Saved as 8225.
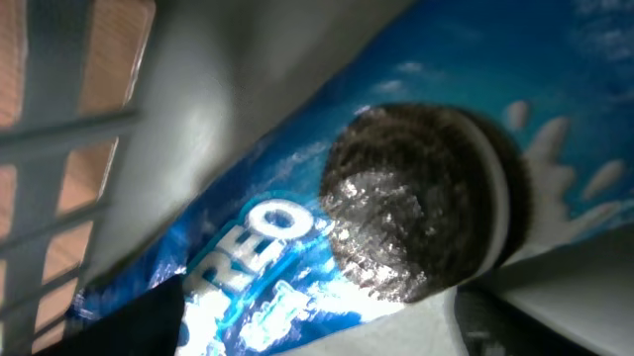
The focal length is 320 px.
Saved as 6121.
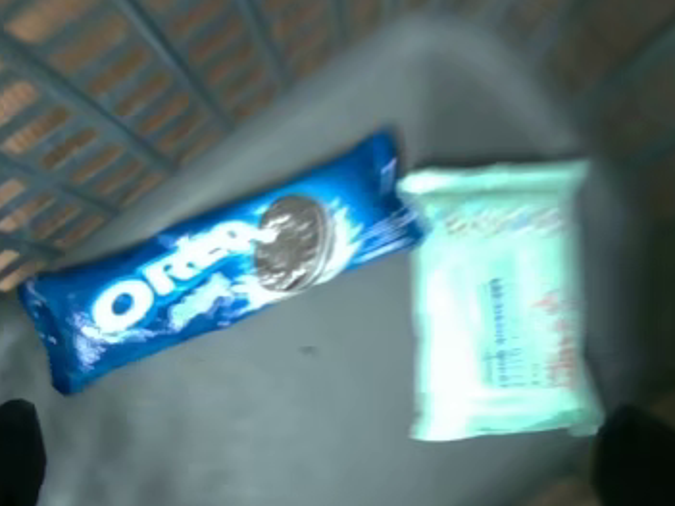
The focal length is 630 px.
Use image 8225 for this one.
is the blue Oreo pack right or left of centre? right
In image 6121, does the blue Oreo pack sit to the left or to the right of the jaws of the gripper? left
